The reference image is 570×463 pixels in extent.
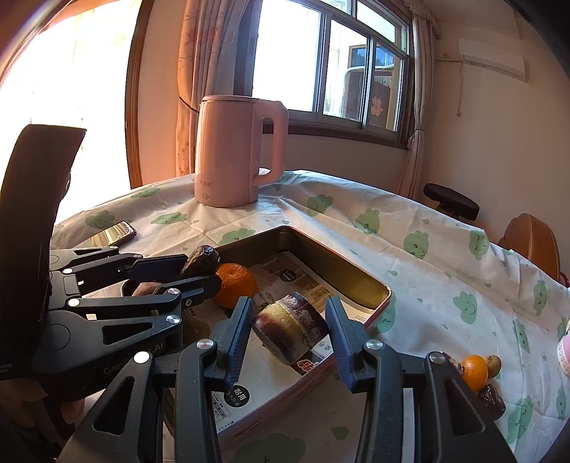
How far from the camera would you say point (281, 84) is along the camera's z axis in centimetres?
107.7

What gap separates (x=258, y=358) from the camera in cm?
16.0

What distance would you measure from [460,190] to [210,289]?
8.317ft

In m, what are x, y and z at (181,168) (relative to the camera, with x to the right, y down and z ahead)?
(-0.493, -0.356, 0.886)

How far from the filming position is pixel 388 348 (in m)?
0.071

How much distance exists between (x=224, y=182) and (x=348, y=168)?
1.419m

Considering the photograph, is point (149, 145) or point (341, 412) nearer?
point (341, 412)

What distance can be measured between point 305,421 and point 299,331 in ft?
0.284

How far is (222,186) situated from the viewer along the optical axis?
0.386m

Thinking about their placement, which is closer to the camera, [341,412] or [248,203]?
[341,412]

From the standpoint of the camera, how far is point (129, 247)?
270 millimetres

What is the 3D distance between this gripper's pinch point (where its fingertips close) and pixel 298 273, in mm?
124

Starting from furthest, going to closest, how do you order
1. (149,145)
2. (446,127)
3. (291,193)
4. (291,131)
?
1. (446,127)
2. (291,131)
3. (149,145)
4. (291,193)

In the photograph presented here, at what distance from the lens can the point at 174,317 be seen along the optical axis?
0.092 m

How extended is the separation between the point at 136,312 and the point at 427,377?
0.431 ft

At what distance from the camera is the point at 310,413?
0.404ft

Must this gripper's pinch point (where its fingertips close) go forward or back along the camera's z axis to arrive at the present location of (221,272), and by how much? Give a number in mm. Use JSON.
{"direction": "forward", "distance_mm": 63}

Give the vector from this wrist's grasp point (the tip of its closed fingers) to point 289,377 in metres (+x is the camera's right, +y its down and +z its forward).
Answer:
(0.001, 0.065, 0.018)

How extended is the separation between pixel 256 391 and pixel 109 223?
384 mm

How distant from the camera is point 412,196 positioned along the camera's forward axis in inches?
79.14

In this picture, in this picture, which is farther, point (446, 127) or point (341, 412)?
point (446, 127)

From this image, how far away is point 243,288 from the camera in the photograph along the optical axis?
0.623ft

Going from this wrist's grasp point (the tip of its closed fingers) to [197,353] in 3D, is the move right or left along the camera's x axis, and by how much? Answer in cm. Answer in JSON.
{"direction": "left", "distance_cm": 3.4}

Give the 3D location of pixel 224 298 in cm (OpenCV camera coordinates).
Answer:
(-5.5, 4.7, 18.4)

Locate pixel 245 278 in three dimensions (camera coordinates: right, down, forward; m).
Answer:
(-0.038, 0.030, 0.195)

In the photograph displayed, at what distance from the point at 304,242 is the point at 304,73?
55.51 inches

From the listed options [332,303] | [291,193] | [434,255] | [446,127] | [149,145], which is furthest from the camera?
[446,127]
